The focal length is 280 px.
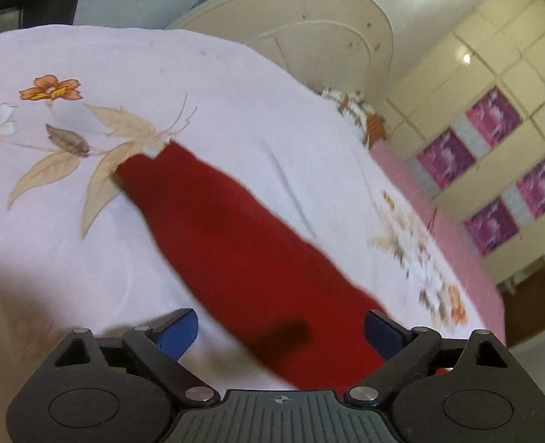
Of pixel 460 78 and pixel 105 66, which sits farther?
pixel 460 78

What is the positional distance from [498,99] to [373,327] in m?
2.674

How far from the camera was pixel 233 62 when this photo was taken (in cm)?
32.1

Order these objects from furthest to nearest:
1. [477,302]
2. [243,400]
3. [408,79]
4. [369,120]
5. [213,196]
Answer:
[408,79]
[369,120]
[477,302]
[213,196]
[243,400]

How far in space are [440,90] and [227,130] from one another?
2558 millimetres

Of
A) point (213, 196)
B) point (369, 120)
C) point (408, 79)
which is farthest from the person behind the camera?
point (408, 79)

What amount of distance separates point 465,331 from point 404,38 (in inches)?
80.36

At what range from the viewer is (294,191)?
23.5cm

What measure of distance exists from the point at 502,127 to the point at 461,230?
1.056 m

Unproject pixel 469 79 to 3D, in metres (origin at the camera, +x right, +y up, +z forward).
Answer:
(1.683, 1.291, 1.760)

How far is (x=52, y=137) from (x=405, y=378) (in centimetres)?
20.2

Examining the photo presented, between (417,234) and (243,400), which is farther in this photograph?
(417,234)

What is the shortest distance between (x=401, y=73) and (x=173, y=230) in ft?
8.601

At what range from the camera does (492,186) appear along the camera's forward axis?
190.6 cm

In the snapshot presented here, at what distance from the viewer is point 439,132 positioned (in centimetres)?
209.4

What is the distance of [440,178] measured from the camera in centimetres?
219.9

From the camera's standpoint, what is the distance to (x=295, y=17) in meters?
0.871

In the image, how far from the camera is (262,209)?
0.188m

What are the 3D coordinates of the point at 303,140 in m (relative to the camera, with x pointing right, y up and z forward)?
(0.033, 0.091, 0.304)

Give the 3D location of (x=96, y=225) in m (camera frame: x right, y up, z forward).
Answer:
(-0.086, 0.000, 0.118)

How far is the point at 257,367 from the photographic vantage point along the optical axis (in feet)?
0.435

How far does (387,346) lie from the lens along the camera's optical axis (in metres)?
0.108

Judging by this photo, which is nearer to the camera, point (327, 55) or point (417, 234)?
point (417, 234)
